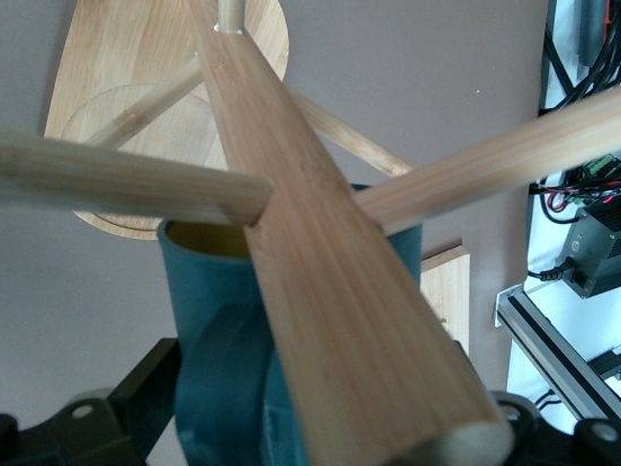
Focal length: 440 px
What distance separates the cup near [209, 377] from the camera?
(a) 20.3 cm (b) 9.4 cm
(b)
